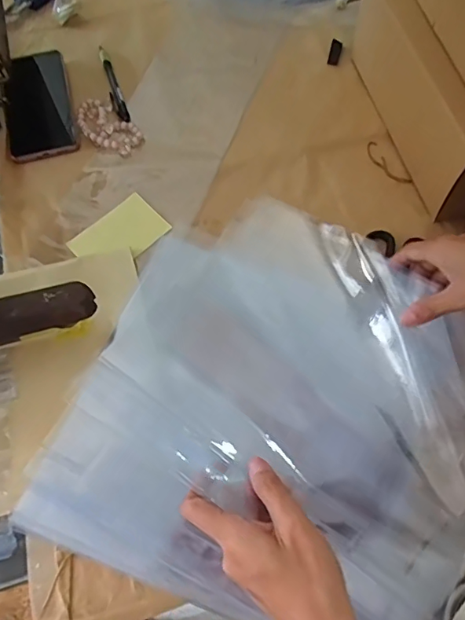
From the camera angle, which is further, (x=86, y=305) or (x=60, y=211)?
(x=60, y=211)

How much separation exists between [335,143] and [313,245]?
0.162 m

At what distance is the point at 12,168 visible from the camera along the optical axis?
20.20 inches

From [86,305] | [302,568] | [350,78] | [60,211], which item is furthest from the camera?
[350,78]

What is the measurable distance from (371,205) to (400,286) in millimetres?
115

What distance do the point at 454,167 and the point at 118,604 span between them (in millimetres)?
454

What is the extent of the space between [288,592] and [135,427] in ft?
0.549

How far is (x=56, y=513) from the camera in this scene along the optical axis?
1.206 ft

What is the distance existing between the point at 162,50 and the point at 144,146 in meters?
0.139

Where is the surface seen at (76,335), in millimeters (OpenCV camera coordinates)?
(-144, 23, 441)

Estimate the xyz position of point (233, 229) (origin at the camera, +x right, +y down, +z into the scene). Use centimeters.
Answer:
(0.1, -8.2, 47.6)

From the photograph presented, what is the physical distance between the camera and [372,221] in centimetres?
49.1

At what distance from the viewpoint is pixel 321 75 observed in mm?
569

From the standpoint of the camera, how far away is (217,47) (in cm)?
57.8

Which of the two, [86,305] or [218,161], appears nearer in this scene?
[86,305]

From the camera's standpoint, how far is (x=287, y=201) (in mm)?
508

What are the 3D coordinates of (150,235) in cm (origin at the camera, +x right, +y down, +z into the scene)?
(-8.4, -7.6, 48.3)

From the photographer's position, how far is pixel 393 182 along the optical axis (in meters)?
0.505

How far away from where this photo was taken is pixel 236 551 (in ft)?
0.956

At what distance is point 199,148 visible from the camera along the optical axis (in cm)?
52.3

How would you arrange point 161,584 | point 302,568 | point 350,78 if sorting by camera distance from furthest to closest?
1. point 350,78
2. point 161,584
3. point 302,568

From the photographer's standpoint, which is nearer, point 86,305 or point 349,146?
point 86,305

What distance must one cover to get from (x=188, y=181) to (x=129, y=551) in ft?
1.148
